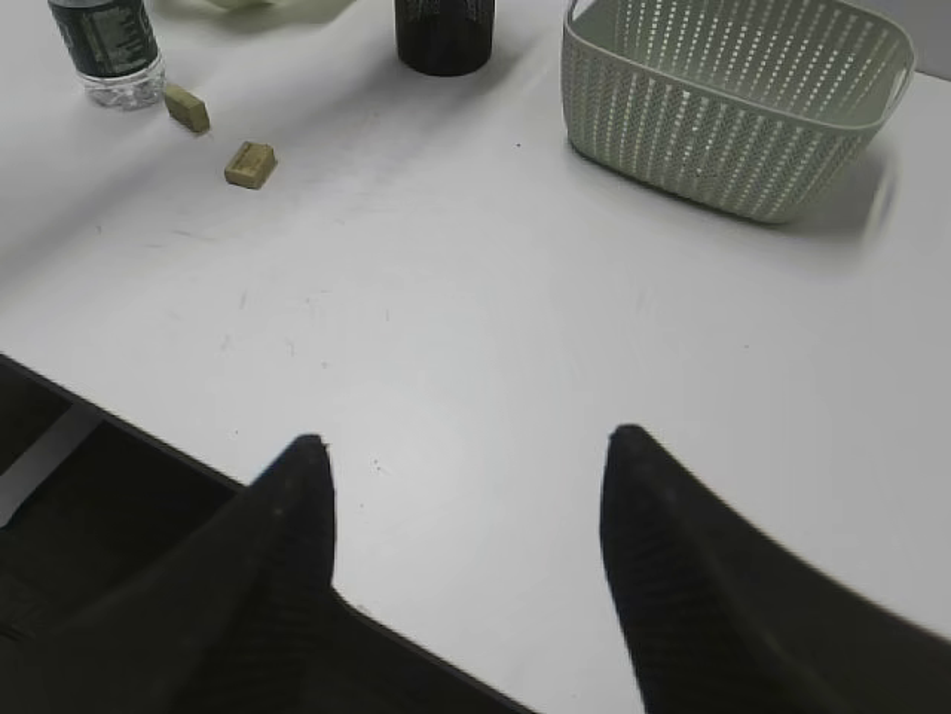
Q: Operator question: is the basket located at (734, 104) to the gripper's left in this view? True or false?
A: false
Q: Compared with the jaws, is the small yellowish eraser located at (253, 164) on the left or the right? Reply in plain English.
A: The lateral correction needed for the small yellowish eraser located at (253, 164) is to the left.
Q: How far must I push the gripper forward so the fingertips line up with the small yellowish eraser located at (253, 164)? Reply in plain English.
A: Depth-wise, along the approach, the small yellowish eraser located at (253, 164) lies in front of the fingers by 15.3 inches.
